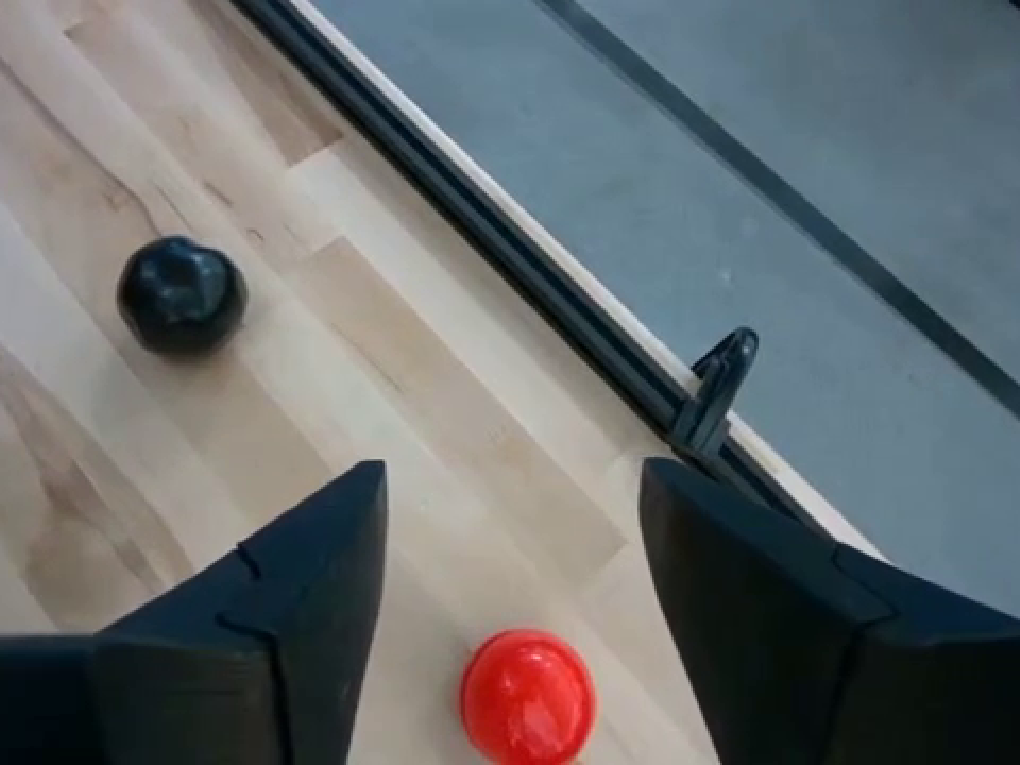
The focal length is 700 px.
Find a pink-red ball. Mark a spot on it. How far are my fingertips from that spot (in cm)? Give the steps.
Where the fingertips would meet: at (530, 496), depth ≈ 10.9 cm
Pink-red ball: at (528, 698), depth ≈ 27.0 cm
Ahead = object depth − fingertip depth = 27.0 − 10.9 = 16.1 cm
Right of the fingertips ≈ 1.5 cm
Down from the fingertips ≈ 10.7 cm
Straight-line distance = √(ahead² + right² + down²) = √(16.1² + 1.5² + 10.7²) = 19.4 cm
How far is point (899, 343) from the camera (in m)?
1.49
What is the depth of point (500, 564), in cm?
32.8
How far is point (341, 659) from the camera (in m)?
0.08
